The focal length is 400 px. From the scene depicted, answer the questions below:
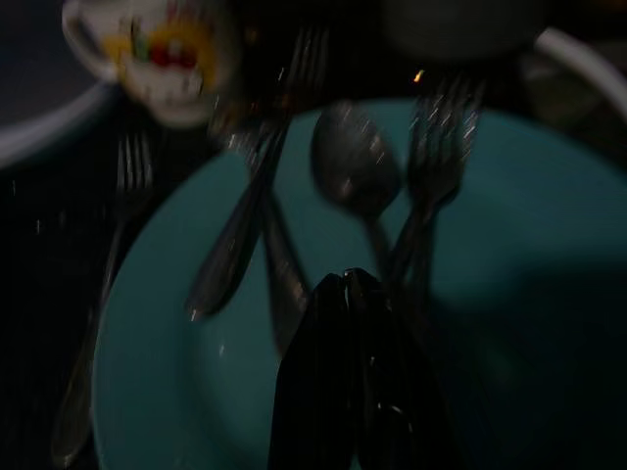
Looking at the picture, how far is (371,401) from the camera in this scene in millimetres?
69

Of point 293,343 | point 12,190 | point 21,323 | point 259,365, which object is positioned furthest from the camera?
point 12,190

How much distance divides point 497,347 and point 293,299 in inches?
3.08

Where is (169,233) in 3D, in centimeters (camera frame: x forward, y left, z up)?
(18.7, 6.9, -0.1)

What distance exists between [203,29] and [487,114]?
161 mm

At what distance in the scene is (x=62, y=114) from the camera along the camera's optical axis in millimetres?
274

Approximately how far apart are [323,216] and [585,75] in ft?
0.684

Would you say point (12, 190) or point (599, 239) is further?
point (12, 190)

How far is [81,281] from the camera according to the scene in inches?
8.12

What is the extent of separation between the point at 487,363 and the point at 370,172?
93mm

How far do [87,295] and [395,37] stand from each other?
0.245 m

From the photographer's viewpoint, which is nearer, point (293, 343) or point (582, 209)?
point (293, 343)

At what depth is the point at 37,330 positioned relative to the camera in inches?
7.63

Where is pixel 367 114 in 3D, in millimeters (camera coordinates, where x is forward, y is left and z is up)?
(200, -25, 58)

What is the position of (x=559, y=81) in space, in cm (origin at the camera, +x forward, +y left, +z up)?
(26.2, -15.8, 9.7)

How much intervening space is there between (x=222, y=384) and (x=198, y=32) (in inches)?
7.42

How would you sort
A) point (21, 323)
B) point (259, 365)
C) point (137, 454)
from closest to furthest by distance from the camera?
point (137, 454) < point (259, 365) < point (21, 323)

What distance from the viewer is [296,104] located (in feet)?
0.818

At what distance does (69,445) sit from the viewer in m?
0.157

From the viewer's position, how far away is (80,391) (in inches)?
6.64

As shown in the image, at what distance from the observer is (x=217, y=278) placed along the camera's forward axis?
175 millimetres

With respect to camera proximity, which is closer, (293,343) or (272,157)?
(293,343)

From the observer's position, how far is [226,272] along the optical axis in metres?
0.176
